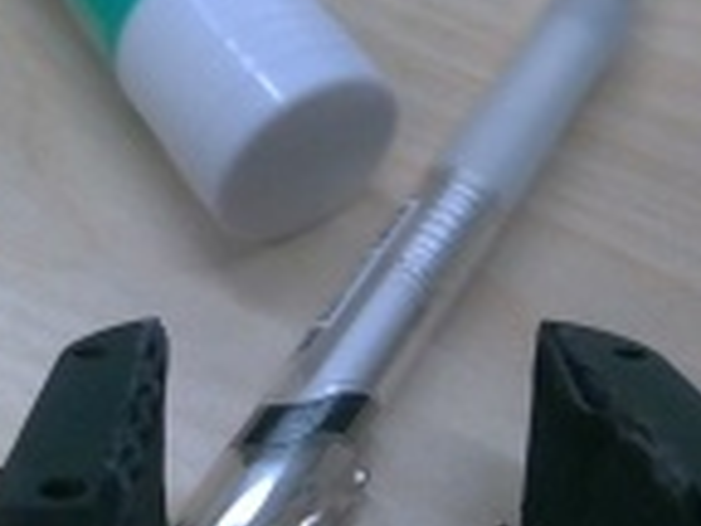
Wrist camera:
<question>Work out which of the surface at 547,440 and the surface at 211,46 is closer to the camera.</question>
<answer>I'd say the surface at 547,440.</answer>
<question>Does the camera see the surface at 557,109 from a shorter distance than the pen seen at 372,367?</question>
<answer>no</answer>
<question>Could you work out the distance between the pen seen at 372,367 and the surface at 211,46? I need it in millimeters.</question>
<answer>It's about 40 mm.</answer>
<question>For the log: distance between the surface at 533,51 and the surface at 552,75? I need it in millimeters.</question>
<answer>That's roughly 5 mm.</answer>
